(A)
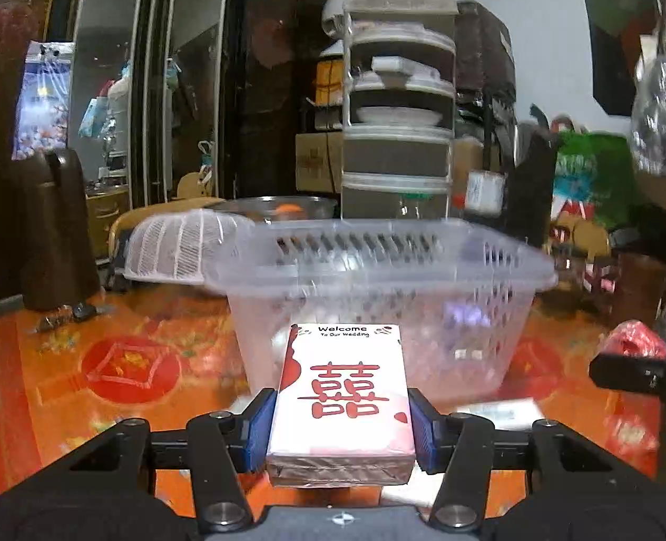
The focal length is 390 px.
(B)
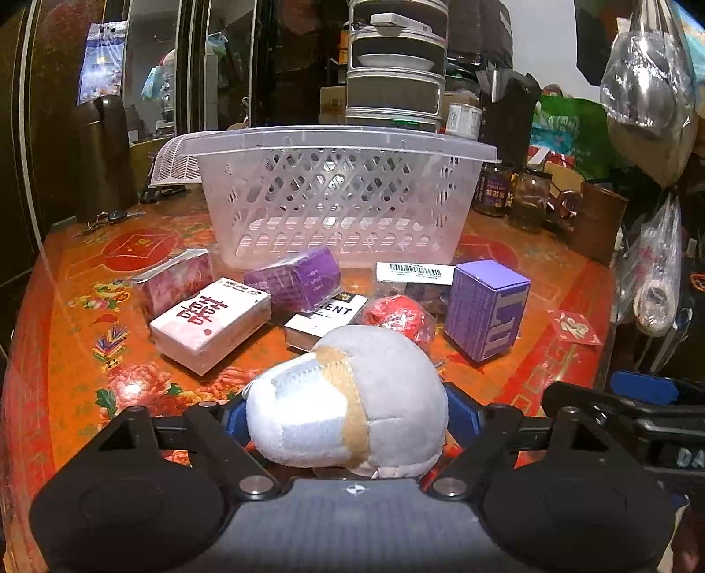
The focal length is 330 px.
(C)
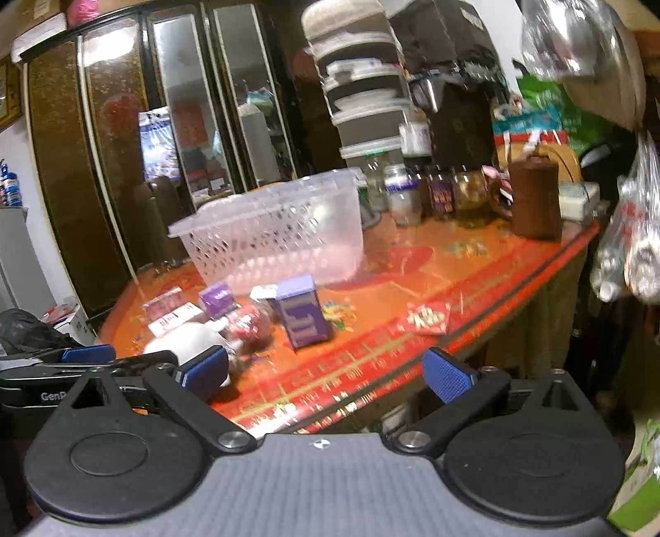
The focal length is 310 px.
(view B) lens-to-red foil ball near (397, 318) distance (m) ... 0.194
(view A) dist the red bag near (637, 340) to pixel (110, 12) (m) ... 3.072
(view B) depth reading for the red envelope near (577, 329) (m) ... 0.253
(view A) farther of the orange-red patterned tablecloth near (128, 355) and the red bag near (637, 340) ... orange-red patterned tablecloth
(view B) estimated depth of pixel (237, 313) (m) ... 0.198
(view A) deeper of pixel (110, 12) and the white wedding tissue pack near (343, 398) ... pixel (110, 12)
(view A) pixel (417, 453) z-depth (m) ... 0.110
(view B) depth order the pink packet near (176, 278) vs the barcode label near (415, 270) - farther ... barcode label
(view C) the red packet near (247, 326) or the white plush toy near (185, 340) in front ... white plush toy
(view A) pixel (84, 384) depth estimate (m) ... 0.337
